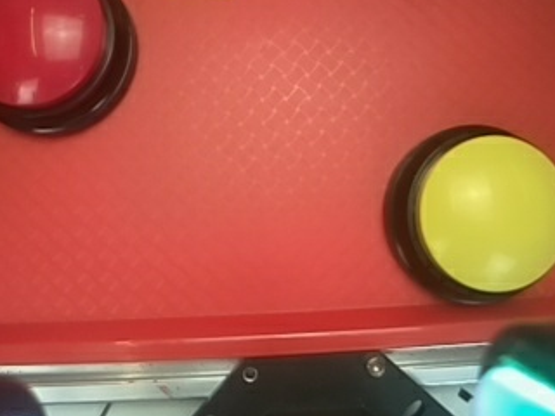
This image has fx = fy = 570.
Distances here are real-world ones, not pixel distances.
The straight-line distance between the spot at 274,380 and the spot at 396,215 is 98 millimeters.
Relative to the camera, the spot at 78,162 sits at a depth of 293 millimeters.
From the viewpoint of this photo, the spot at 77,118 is 283 millimeters away.
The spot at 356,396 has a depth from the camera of 263 millimeters.
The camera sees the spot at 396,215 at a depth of 281 millimeters.
